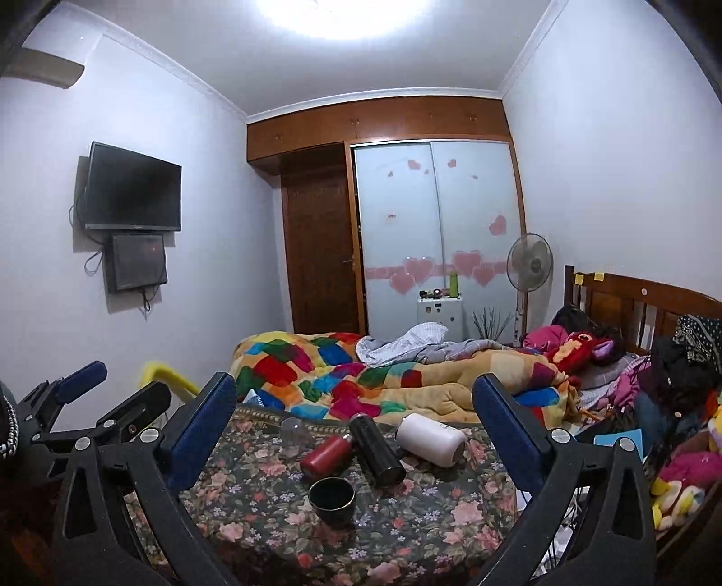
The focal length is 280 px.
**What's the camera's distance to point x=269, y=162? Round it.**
Approximately 99 in.

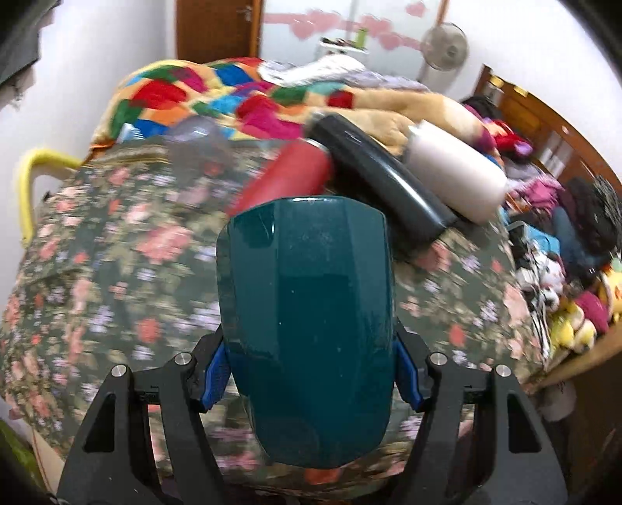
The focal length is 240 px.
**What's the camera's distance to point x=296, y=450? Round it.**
Approximately 3 in.

